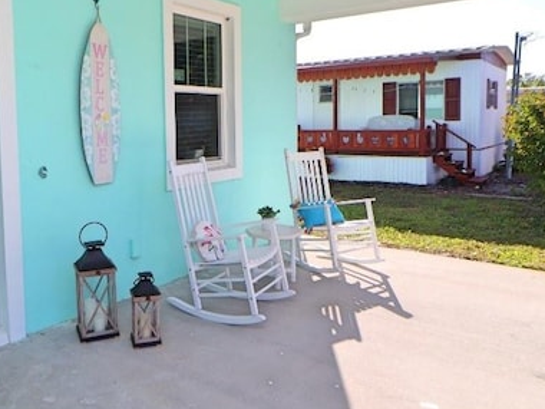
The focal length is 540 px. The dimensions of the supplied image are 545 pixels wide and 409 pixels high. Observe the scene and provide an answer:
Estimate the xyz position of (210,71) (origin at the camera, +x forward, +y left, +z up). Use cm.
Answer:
(463, 54, 116)

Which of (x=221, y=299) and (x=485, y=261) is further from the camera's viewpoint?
(x=485, y=261)

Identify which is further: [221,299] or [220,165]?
[220,165]

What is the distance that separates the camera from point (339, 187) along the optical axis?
34.1ft

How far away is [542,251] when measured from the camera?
5.49m

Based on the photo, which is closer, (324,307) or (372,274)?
(324,307)

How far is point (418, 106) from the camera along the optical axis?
11.7m

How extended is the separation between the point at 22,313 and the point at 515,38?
16.4 meters

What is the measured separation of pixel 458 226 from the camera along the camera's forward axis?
6709mm

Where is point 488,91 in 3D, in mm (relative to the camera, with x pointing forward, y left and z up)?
(11938, -4513, 2404)

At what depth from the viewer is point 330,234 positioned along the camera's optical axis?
4407mm

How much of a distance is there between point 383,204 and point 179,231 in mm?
4892

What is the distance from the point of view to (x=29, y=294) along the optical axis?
309 centimetres

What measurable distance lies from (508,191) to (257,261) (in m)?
7.42

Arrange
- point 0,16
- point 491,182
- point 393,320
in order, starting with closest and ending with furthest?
point 0,16 < point 393,320 < point 491,182

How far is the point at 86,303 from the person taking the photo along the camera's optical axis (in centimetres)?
305

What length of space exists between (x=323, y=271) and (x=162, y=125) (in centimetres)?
179

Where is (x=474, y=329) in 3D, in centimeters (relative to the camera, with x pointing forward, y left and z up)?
(341, -118, -73)

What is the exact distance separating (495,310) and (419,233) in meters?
2.57

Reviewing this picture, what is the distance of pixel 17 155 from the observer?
9.53 feet

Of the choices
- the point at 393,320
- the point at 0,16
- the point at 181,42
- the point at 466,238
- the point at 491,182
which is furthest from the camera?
the point at 491,182

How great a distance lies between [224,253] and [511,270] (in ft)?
8.21

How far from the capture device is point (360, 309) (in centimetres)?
372
